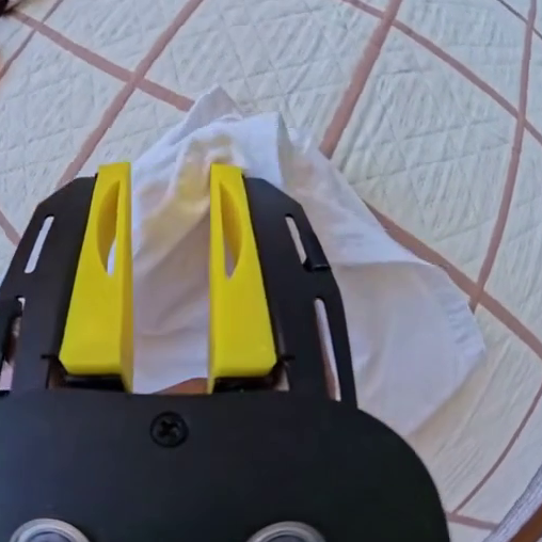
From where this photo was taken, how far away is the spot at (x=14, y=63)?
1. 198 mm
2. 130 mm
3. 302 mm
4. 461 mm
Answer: 1.
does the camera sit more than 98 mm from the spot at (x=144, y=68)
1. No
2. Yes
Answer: 2.
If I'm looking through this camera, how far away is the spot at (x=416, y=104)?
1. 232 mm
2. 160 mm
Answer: 1.
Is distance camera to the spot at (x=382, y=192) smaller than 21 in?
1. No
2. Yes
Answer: 2.
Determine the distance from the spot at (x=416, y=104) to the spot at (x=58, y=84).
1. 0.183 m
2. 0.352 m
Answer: 2.
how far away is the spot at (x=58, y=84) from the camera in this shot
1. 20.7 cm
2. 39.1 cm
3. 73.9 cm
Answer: 1.
